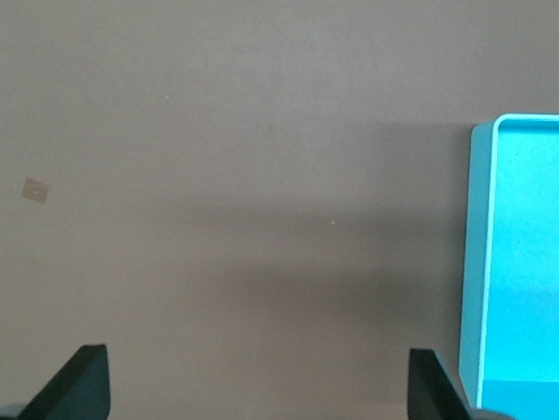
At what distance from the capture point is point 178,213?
1.979 feet

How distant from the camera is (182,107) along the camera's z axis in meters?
0.582

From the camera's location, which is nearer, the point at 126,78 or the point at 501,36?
the point at 501,36

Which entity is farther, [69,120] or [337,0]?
[69,120]

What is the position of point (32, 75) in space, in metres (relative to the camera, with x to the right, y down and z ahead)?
(-0.288, -0.157, 0.590)

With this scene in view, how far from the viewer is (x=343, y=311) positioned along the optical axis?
1.989ft

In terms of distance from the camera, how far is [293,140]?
577 millimetres

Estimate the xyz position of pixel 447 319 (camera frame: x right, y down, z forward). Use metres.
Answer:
(0.198, 0.127, 0.598)

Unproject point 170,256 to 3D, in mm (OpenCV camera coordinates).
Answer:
(-129, 54, 613)

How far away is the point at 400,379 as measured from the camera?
2.017ft

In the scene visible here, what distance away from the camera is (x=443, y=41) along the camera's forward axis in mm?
545

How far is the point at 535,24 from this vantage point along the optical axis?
1.752 ft

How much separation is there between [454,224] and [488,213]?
3.81 inches

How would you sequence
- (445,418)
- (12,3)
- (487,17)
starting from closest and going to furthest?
1. (445,418)
2. (487,17)
3. (12,3)

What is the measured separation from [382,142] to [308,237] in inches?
5.43

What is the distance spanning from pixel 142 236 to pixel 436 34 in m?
0.408

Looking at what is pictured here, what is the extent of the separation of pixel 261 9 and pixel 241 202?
0.219m

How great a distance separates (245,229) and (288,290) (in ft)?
0.289

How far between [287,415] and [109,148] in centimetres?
38.4

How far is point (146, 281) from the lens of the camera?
0.620m

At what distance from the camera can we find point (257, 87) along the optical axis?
1.873 feet

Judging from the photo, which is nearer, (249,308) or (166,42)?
(166,42)

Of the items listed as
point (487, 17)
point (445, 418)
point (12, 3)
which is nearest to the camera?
point (445, 418)
